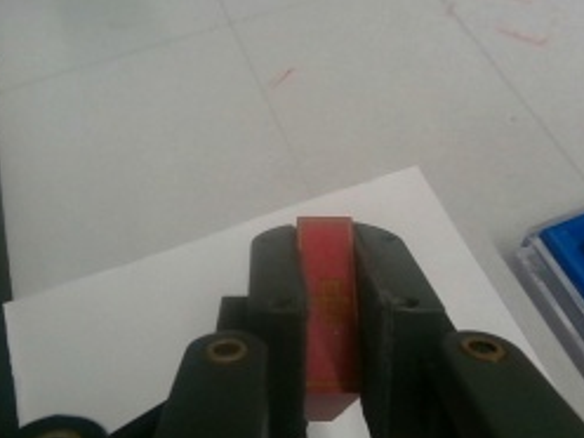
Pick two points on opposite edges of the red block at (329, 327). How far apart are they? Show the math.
Physical span ≈ 3.9 cm
Edge pixels: (324, 218), (334, 416)
Apparent span = √((334 - 324)² + (416 - 218)²) = 198 px
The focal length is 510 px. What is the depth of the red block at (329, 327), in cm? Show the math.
Distance = focal length · physical span / apparent span = 510 · 3.9 / 198 = 10.0 cm
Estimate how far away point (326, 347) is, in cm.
8.9
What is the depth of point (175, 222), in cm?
18.1
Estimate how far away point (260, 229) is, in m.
0.177
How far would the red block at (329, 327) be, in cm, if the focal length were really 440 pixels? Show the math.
Distance = focal length · physical span / apparent span = 440 · 3.9 / 198 = 8.7 cm
